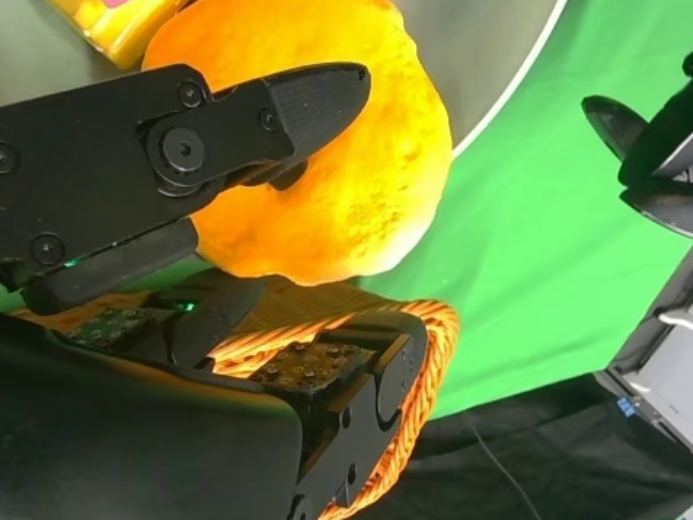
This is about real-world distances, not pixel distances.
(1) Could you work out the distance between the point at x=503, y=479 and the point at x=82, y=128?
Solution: Around 94.5 centimetres, point to point.
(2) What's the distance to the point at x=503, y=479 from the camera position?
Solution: It's 89.6 centimetres away.
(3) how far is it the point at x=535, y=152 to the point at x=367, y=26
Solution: Estimated: 23.5 centimetres.
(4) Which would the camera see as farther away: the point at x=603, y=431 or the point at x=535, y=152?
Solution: The point at x=603, y=431 is deeper.
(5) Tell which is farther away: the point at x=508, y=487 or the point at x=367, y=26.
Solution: The farther one is the point at x=508, y=487.
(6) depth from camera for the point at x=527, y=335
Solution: 52.2 centimetres from the camera.
